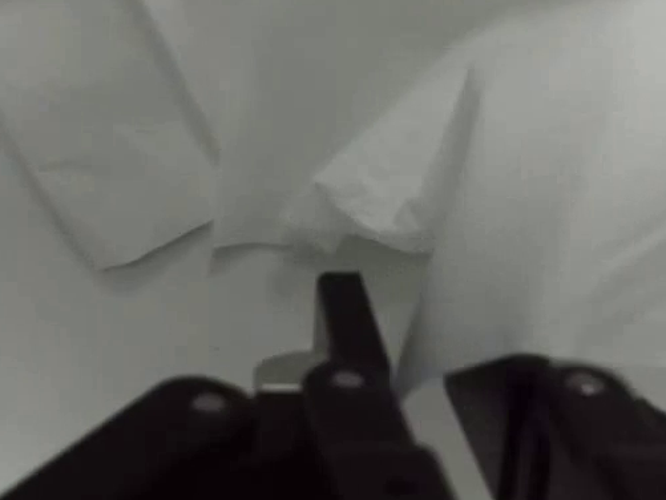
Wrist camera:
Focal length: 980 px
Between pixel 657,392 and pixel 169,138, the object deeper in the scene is pixel 657,392.
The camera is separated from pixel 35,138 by 244 mm.
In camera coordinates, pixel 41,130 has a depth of 244 mm.
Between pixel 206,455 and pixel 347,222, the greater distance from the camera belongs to pixel 347,222.
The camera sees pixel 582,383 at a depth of 132 mm.
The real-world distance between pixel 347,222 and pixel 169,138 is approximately 51 mm.
